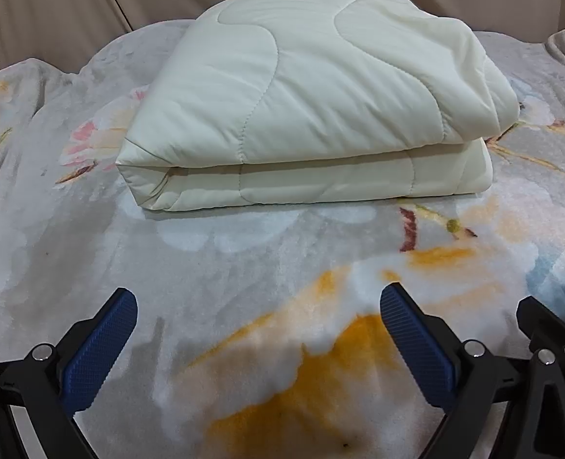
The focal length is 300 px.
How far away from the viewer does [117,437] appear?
9.4 cm

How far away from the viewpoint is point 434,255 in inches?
6.03

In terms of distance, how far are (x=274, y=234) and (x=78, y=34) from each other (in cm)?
61.5

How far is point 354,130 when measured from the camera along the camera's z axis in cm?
13.8

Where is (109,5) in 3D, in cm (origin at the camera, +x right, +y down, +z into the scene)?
(-32.1, -41.9, 37.6)

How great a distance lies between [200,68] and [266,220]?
99 mm

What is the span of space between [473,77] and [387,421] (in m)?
0.172

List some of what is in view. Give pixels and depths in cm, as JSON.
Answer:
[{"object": "folded quilt", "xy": [306, 103], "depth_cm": 13.6}, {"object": "grey floral fleece blanket", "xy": [257, 273], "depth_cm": 15.8}]

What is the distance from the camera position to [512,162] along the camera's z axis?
0.615ft

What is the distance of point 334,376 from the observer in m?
0.115

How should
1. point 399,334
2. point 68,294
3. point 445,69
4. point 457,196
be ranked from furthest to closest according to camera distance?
point 457,196 → point 68,294 → point 445,69 → point 399,334

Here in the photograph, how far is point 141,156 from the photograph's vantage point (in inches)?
5.94

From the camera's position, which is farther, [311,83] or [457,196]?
[457,196]

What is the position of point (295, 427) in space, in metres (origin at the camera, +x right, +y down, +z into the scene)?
(0.007, 0.079, 0.101)

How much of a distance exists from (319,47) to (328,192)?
3.34 inches

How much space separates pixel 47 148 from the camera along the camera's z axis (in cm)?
29.7

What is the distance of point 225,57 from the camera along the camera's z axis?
0.145 meters

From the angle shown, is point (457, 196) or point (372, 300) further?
point (457, 196)
